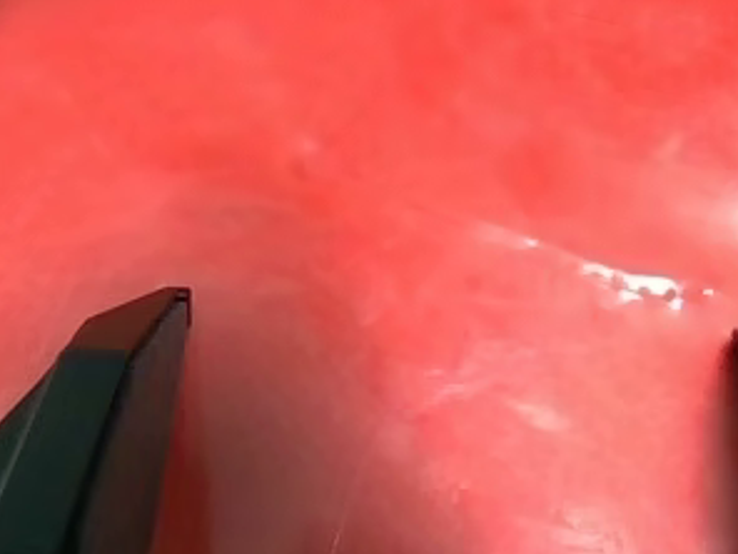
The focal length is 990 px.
### Find the distance between the surface at (6,442) and the round red rubber-faced ping-pong paddle located at (410,238).
[1] 61 millimetres [2] 98 millimetres
1

### What's the camera's distance to the surface at (567,28)?
[1] 98 millimetres [2] 65 millimetres [3] 44 millimetres [4] 146 millimetres
4

### is the camera less than 61 millimetres away from the surface at (158,213)
[1] No [2] Yes
1

### From the camera's viewpoint, is the round red rubber-faced ping-pong paddle located at (410,238) closer in than the surface at (6,442)?
[1] No [2] Yes
1

### Camera-to-surface at (509,230) range?
[1] 232 millimetres [2] 133 millimetres
2

### Tell me the distance from the viewpoint to the surface at (455,355).
[1] 267 millimetres [2] 570 millimetres [3] 125 millimetres [4] 59 millimetres
3

### What's the camera depth reading for the surface at (66,86)?
[1] 238 millimetres [2] 140 millimetres
2

### Next, the distance between the surface at (567,28) and the surface at (66,86).
[1] 139 millimetres [2] 263 millimetres [3] 73 millimetres [4] 498 millimetres
3

